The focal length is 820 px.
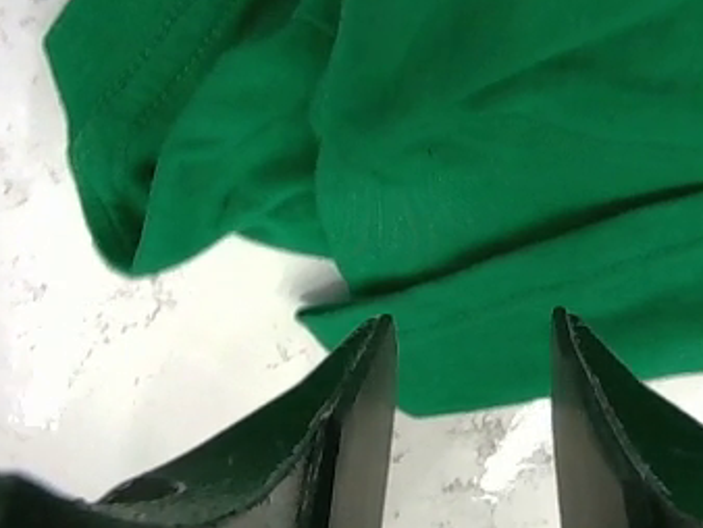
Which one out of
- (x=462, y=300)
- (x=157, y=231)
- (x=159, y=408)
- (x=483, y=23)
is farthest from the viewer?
(x=159, y=408)

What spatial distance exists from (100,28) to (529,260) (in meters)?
0.110

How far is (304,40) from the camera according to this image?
15.5cm

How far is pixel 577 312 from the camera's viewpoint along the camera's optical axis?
0.213m

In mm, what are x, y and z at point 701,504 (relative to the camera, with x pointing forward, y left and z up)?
(66, -30, -20)

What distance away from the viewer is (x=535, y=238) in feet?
0.655

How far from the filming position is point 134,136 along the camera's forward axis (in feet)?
0.580

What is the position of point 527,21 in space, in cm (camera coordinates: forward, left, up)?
(15.4, -3.4, 4.7)

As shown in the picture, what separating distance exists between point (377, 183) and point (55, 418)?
13.4cm

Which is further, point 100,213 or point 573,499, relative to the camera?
point 100,213

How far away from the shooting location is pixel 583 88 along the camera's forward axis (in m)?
0.166

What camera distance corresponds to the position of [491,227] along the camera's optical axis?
198 millimetres

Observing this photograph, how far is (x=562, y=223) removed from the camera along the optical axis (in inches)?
7.72

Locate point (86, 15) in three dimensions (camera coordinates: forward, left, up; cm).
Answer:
(16.8, 5.2, 4.9)

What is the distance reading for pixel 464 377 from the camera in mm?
233

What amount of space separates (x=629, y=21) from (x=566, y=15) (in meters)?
0.014

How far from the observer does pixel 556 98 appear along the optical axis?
16.6 centimetres

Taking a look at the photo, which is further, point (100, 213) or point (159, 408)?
point (159, 408)

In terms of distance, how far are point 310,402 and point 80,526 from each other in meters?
0.064

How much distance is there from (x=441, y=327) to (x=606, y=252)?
0.156 ft

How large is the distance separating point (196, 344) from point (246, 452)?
0.150 metres

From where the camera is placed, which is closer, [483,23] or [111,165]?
[483,23]

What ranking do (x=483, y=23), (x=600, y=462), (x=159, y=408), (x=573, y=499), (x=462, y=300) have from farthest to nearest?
(x=159, y=408) → (x=462, y=300) → (x=483, y=23) → (x=573, y=499) → (x=600, y=462)
